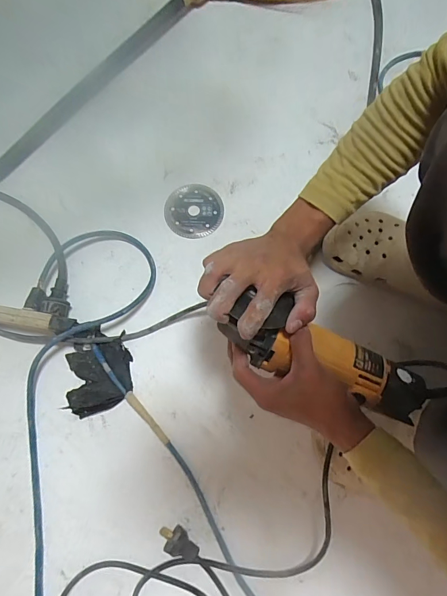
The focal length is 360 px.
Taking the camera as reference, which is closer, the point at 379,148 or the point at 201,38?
the point at 379,148

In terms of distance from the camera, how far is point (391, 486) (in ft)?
1.034

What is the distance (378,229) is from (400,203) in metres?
0.107

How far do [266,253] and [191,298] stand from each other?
0.693ft

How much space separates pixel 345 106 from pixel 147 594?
864 millimetres

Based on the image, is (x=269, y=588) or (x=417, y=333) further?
(x=417, y=333)

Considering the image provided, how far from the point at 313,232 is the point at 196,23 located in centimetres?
55.1

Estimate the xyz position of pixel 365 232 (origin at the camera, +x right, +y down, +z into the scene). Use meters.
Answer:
(0.220, -0.101, 0.560)

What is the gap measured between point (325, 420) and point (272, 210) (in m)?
0.378

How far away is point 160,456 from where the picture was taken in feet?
1.663

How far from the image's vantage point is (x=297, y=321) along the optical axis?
1.168ft

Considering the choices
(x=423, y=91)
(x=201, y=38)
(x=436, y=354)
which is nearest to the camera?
(x=423, y=91)

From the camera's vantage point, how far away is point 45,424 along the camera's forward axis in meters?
0.513

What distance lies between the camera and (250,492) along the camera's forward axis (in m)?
0.505

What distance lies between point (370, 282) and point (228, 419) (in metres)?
0.298

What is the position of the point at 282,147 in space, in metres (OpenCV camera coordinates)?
(0.109, -0.280, 0.667)

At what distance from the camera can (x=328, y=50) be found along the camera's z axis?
0.698 meters

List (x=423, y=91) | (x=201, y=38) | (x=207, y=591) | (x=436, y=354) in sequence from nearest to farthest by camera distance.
(x=423, y=91), (x=207, y=591), (x=436, y=354), (x=201, y=38)

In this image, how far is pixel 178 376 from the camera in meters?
0.539

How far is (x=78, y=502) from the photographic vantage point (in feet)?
1.611

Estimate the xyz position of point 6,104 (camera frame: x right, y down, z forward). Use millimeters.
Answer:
(-603, -537, 999)

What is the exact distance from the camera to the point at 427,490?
12.25 inches

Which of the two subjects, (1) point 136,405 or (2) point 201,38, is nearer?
(1) point 136,405
